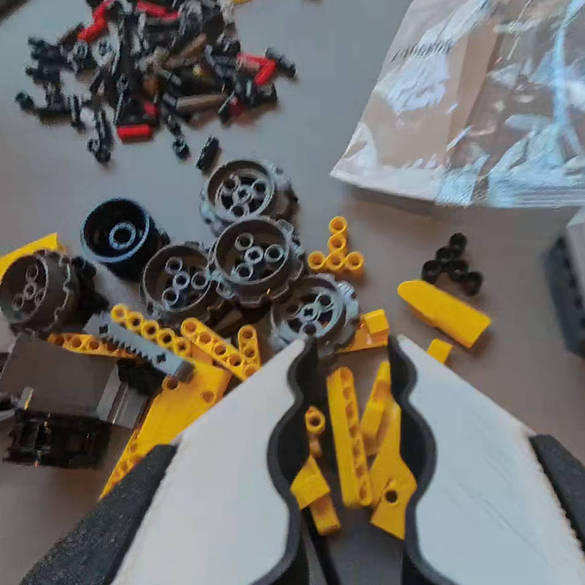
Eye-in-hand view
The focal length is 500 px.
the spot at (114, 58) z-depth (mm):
284
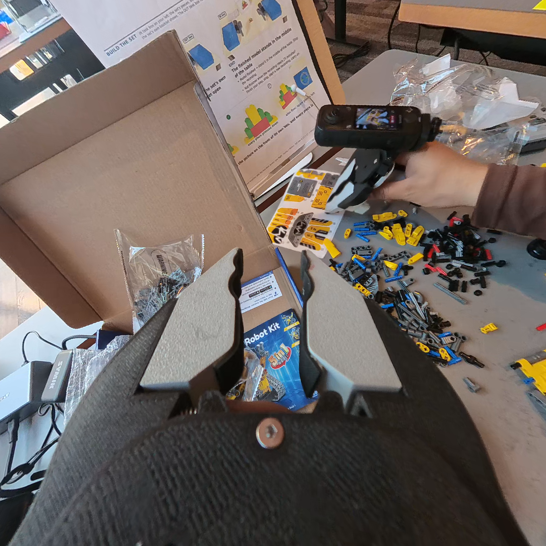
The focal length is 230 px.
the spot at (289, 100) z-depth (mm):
385
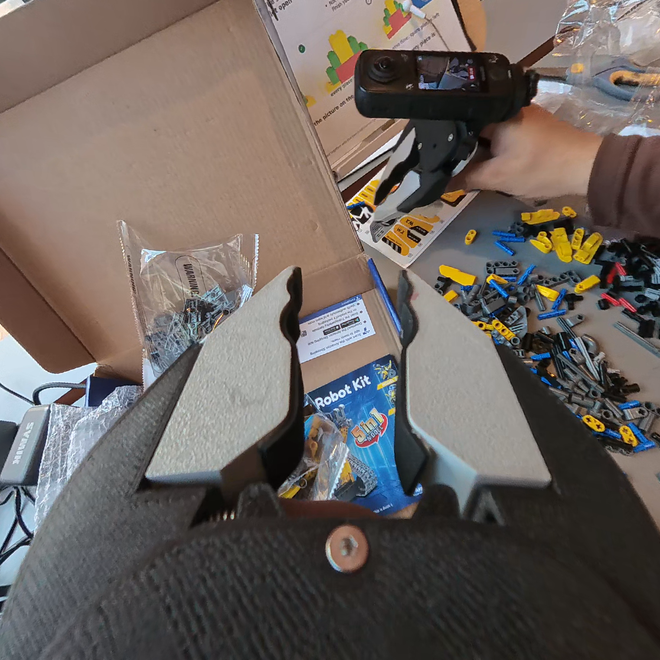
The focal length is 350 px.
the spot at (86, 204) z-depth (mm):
318
